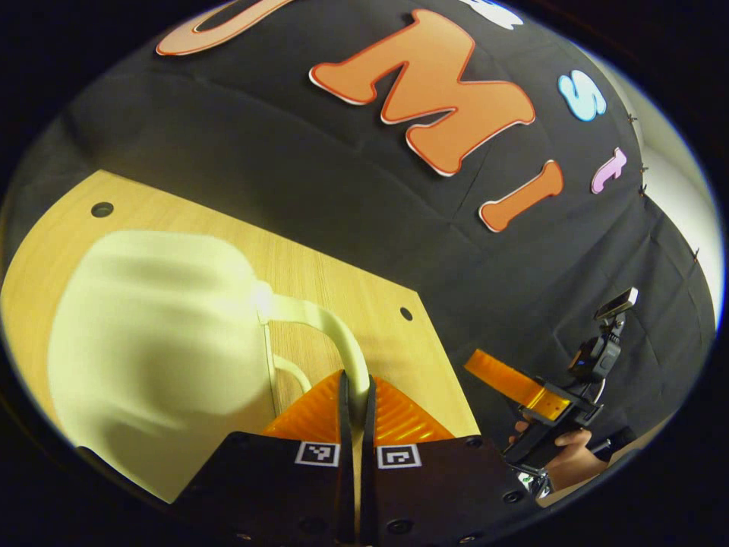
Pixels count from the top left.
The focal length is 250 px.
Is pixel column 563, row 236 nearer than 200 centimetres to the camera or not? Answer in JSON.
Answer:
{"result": true}
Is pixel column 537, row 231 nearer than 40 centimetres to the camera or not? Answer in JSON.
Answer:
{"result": false}
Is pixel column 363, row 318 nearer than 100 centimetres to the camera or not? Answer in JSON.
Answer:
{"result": true}
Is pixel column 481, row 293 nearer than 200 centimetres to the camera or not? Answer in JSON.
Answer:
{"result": true}
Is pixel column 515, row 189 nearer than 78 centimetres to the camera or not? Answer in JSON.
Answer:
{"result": true}
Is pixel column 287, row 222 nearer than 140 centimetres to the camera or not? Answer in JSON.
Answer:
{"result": true}
